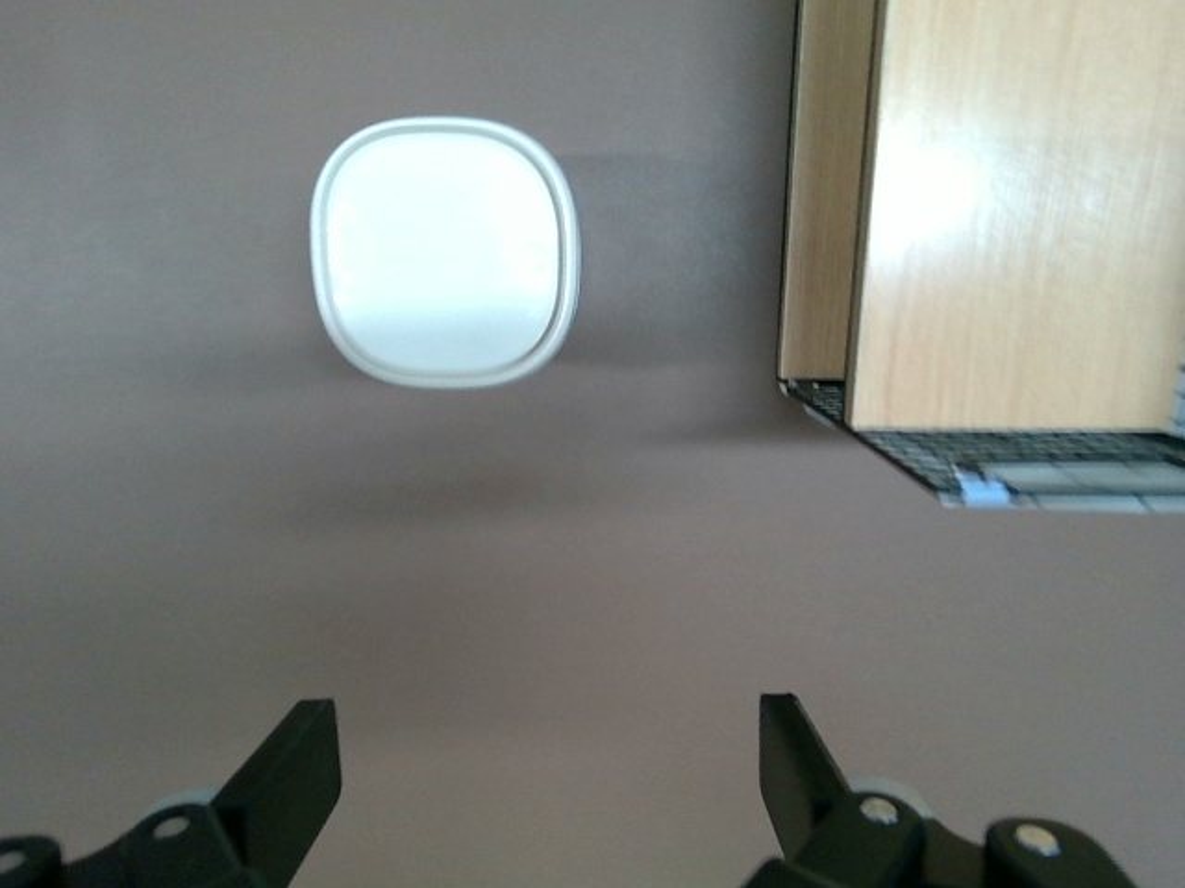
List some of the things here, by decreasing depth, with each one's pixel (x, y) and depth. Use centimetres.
white plastic lid: [445, 252]; 35.3 cm
light wooden box: [985, 198]; 30.6 cm

